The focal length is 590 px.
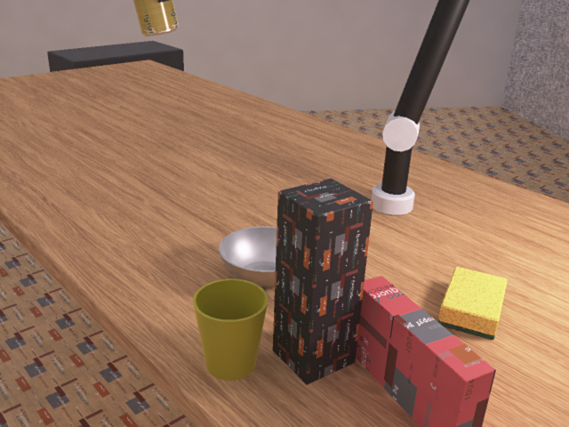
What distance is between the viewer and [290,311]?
63.0 centimetres

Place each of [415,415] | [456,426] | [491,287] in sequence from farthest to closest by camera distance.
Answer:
[491,287] > [415,415] > [456,426]

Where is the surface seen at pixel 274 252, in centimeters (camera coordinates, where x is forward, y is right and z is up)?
(86.4, -1.5, -5.7)

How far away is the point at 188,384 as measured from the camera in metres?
0.632

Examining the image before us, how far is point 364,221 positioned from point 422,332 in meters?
0.122

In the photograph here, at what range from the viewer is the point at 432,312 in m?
0.768

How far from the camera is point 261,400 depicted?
614 millimetres

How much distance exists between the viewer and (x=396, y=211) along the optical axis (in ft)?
3.334

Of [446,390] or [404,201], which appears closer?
[446,390]

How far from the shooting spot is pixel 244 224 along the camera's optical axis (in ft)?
3.195

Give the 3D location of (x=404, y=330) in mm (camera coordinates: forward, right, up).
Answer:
(584, 119, -116)

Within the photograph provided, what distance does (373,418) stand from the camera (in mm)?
598

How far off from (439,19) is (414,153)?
0.463 m

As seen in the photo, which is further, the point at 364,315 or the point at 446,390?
the point at 364,315

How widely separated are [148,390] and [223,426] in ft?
3.954

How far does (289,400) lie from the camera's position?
2.020 ft

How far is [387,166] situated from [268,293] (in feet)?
1.137
